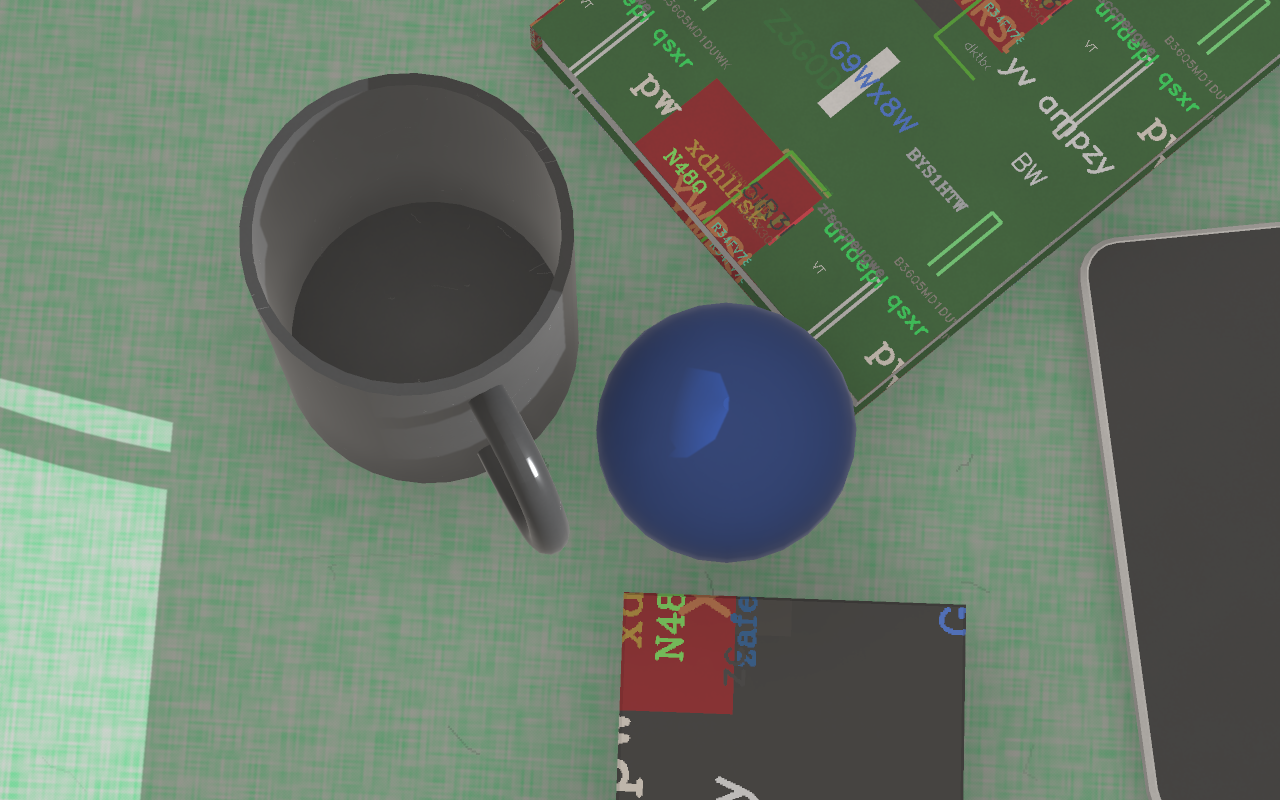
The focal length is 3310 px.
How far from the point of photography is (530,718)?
2.845 ft

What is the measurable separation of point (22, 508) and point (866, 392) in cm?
22.6

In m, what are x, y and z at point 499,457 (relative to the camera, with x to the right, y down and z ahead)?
(-0.034, 0.014, 0.793)

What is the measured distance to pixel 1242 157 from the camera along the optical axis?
0.903 meters

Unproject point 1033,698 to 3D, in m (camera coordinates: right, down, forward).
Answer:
(0.103, 0.078, 0.869)

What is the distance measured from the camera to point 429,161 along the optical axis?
2.814 feet

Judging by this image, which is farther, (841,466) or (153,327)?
(153,327)

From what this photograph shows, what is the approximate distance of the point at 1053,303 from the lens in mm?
893

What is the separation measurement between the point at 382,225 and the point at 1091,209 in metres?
0.190

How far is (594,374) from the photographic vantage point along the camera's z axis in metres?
0.888

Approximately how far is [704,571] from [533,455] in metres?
0.099

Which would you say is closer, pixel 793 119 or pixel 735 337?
pixel 735 337

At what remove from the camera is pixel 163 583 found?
874 millimetres

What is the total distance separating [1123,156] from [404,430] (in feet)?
0.692

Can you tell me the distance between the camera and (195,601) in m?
0.873

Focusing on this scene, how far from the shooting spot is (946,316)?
872mm

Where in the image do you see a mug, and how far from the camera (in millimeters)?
[420, 284], 889 millimeters
